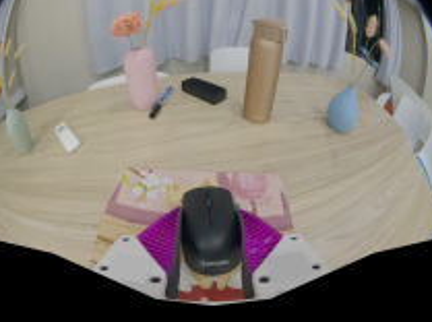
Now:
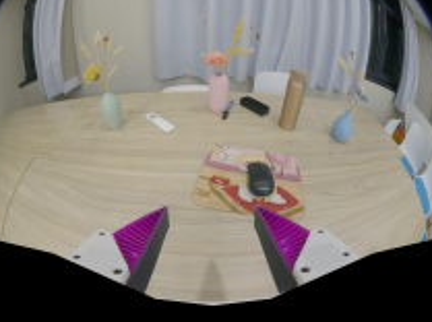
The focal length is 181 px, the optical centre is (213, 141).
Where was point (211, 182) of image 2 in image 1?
hidden
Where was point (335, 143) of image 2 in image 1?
[336, 135]
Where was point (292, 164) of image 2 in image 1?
[273, 191]
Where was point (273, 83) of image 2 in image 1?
[235, 61]
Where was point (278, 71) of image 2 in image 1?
[239, 45]
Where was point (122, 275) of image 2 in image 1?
on the gripper
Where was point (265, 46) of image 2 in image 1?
[221, 16]
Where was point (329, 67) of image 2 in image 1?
[303, 37]
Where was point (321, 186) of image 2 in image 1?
[328, 226]
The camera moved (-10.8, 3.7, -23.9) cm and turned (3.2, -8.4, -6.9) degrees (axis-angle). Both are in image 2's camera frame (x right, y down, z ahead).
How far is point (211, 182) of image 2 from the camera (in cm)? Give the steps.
Same point in image 1: hidden, so can't triangulate
Estimated depth ≈ 41.6 cm
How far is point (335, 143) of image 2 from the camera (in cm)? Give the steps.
Same point in image 1: (336, 135)
Lens distortion: too large to triangulate
Estimated depth ≈ 55.8 cm
